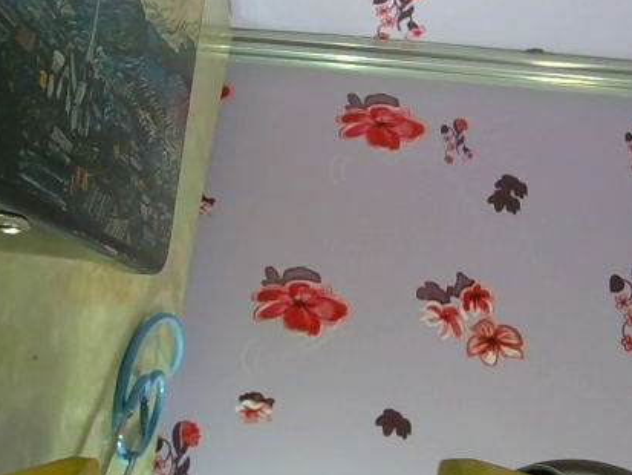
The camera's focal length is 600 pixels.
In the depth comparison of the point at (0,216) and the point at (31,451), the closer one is the point at (0,216).
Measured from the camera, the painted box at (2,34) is 0.101 m away.
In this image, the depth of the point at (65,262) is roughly 0.339 m.
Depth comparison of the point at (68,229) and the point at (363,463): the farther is the point at (363,463).
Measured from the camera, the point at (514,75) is 0.866 m away.
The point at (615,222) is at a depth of 0.811 m.
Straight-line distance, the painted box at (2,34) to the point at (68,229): 0.049 m.
